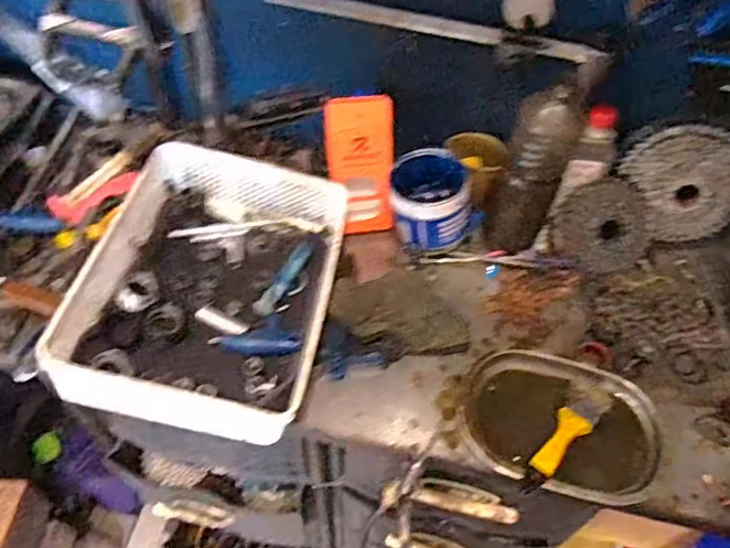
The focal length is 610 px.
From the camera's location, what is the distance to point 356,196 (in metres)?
0.807

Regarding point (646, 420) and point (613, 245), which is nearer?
point (646, 420)

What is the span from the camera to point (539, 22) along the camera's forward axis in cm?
63.9

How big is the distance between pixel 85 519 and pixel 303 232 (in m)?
0.956

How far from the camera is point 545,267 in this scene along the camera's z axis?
30.98 inches

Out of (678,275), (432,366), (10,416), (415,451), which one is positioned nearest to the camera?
(415,451)

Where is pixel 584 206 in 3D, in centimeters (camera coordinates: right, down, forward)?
(28.4, -8.7, 78.2)

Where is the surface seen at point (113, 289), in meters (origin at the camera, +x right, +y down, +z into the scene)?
(-0.276, 0.016, 0.679)

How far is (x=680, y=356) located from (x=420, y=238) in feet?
1.123

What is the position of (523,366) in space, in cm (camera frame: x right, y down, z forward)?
(18.3, 10.6, 70.8)

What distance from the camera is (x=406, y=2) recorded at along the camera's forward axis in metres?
0.684

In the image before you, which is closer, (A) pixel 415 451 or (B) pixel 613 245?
(A) pixel 415 451

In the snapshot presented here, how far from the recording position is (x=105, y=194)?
841mm

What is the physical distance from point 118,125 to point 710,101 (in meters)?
0.814

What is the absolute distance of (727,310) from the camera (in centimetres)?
76.7

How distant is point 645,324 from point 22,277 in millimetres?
772

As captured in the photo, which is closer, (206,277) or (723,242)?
(206,277)

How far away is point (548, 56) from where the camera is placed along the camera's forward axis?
67.4 centimetres

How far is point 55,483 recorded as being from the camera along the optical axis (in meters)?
1.331

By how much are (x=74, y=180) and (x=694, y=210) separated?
2.731ft

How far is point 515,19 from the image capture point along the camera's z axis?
25.10 inches

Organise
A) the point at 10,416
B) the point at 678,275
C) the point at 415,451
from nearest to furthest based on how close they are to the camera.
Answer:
the point at 415,451
the point at 678,275
the point at 10,416

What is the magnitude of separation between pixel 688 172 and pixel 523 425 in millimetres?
365
